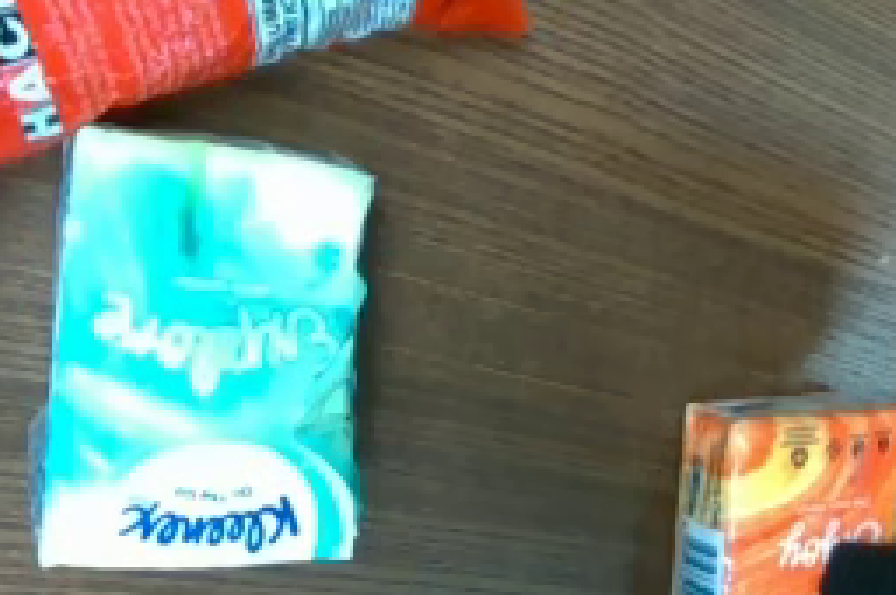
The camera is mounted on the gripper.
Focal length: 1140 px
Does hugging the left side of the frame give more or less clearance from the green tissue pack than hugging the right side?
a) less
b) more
a) less
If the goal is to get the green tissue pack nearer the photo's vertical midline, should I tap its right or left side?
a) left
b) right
a) left
